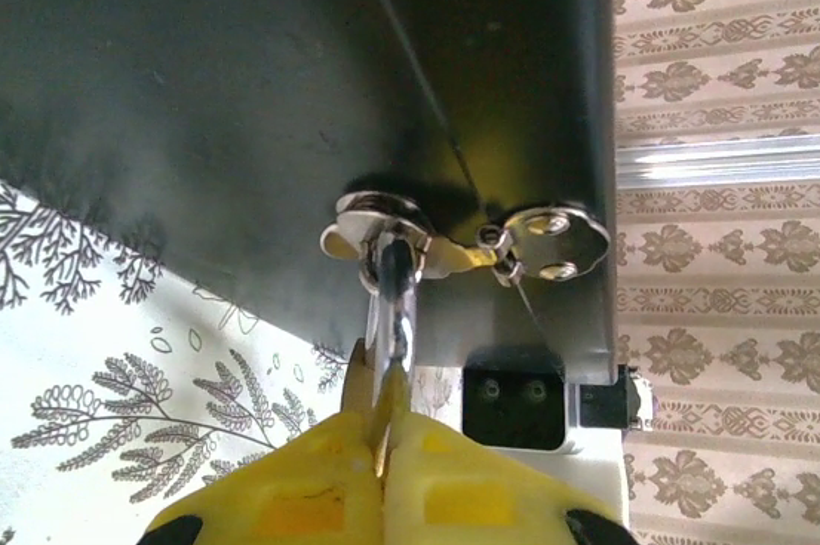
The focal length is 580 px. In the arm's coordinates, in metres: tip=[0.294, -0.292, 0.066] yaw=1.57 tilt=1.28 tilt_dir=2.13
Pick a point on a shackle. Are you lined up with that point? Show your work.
Shackle: pixel (396, 301)
Spot straight below the gripper: (139, 424)
Gap right in the picture: about -0.012 m, ignoring height (the point only appears right of the landing spot because of the viewpoint)
Gap up in the picture: about 0.024 m
Picture right, in the arm's axes = (cos(yaw), sin(yaw)) = (cos(1.57), sin(1.57)) = (0.001, 1.000)
Picture up, in the arm's axes = (-sin(yaw), cos(yaw)) = (-1.000, 0.001)
Move = gap right * picture right + gap up * picture up = -0.012 * (0.001, 1.000) + 0.024 * (-1.000, 0.001) = (-0.024, -0.012) m
Goal = tip + move = (0.294, -0.292) + (-0.024, -0.012) = (0.270, -0.304) m
Length of the move = sqrt((-0.024)^2 + (-0.012)^2) = 0.027 m
Lined up (within 0.02 m)? 0.027 >= 0.02, so no
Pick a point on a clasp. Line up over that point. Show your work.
Clasp: pixel (384, 222)
Spot straight below the gripper: (139, 424)
Gap right in the picture: about -0.009 m, ignoring height (the point only appears right of the landing spot because of the viewpoint)
Gap up in the picture: about 0.036 m
Picture right, in the arm's axes = (cos(yaw), sin(yaw)) = (cos(1.57), sin(1.57)) = (0.001, 1.000)
Picture up, in the arm's axes = (-sin(yaw), cos(yaw)) = (-1.000, 0.001)
Move = gap right * picture right + gap up * picture up = -0.009 * (0.001, 1.000) + 0.036 * (-1.000, 0.001) = (-0.036, -0.009) m
Goal = tip + move = (0.294, -0.292) + (-0.036, -0.009) = (0.258, -0.301) m
Length of the move = sqrt((-0.036)^2 + (-0.009)^2) = 0.037 m
Lined up before the move (within 0.02 m)? 0.037 >= 0.02, so no
